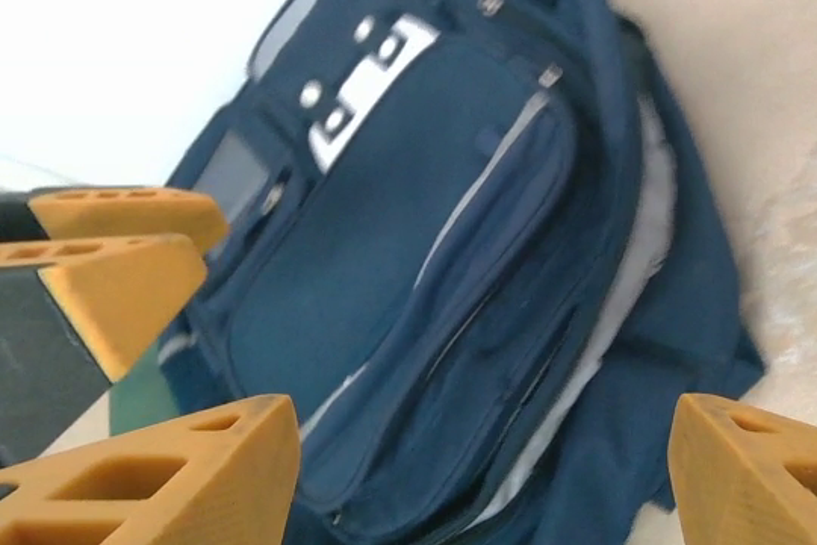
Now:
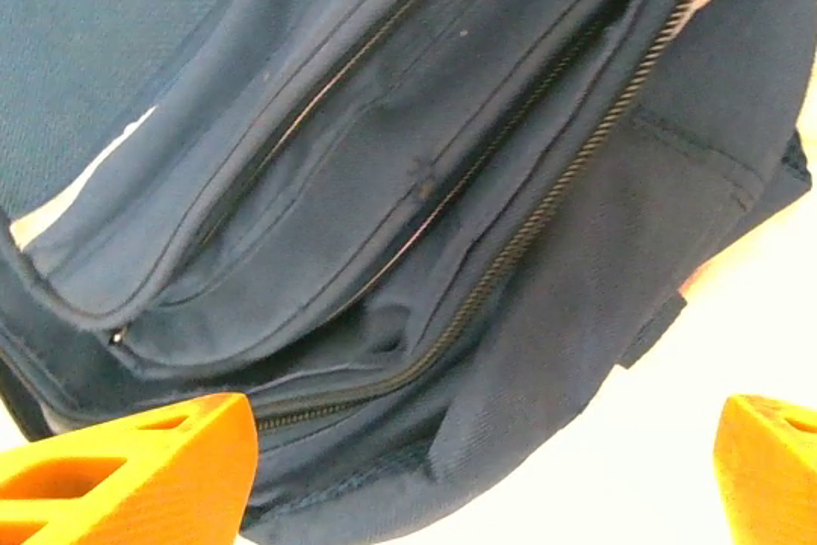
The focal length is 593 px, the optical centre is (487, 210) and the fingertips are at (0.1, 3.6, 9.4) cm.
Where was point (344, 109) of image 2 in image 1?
[462, 352]
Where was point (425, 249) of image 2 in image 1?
[513, 434]
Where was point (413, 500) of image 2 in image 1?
out of view
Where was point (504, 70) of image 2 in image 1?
[546, 319]
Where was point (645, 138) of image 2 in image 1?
[637, 355]
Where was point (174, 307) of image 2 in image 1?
[370, 496]
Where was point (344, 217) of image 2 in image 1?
[465, 418]
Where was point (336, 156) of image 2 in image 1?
[460, 380]
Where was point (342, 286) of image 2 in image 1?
[471, 465]
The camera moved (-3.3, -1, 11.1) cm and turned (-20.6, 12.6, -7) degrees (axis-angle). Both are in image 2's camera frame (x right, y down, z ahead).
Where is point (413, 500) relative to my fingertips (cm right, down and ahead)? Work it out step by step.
In image 1: out of view, so can't triangulate
Depth by eye ≈ 13.3 cm
Right of the camera = (x − centre x) × depth / focal length = (413 − 487) × 13.3 / 593 = -1.7 cm
Down from the camera = (y − centre y) × depth / focal length = (500 − 210) × 13.3 / 593 = 6.5 cm
From the fingertips = (right, down, depth) − fingertips = (-1.7, 6.5, 13.3) − (0.1, 3.6, 9.4) = (-1.8, 2.9, 3.9) cm
Is that point where the fingertips would close? no
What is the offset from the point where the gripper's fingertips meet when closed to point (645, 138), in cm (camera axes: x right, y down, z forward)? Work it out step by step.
In image 1: (637, 355)
Lens distortion: small
Corrected for the turn = (637, 355) rotated by (20.6, -12.6, 7) degrees = (496, 146)
Parallax in x = 496 − 645 = -149 px
Pixels from centre = 496 − 487 = 9 px
Depth = (focal length × move right − pixels from centre × move ahead) / parallax = (593 × (-3.3) − 9 × 11.1) / (-149) = (-1956.9 − 99.9) / (-149) = -2056.8 / (-149) = 13.8 cm
Right of the camera = (x − centre x) × depth / focal length = (645 − 487) × 13.8 / 593 = 3.7 cm
Down from the camera = (y − centre y) × depth / focal length = (138 − 210) × 13.8 / 593 = -1.7 cm
From the fingertips = (right, down, depth) − fingertips = (3.7, -1.7, 13.8) − (0.1, 3.6, 9.4) = (3.6, -5.3, 4.4) cm
Is that point where the fingertips would close? no
